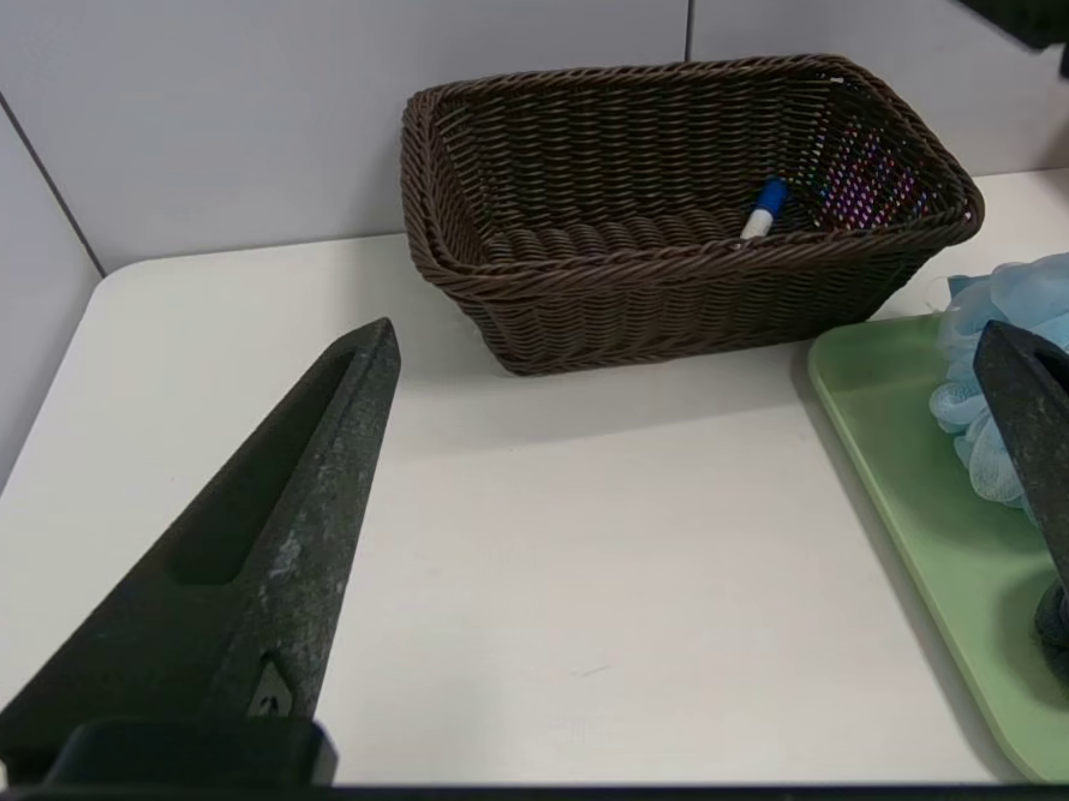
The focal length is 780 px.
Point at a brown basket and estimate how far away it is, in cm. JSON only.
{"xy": [584, 172], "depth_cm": 52.3}
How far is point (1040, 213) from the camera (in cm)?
57.1
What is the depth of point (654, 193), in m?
0.543
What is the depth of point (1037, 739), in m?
0.300
